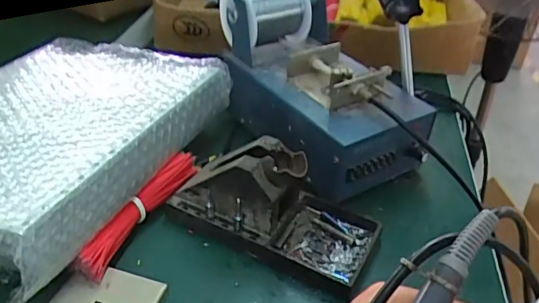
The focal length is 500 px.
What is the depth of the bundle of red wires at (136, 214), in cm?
38.7
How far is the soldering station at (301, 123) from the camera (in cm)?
47.0
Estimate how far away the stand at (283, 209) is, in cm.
39.0
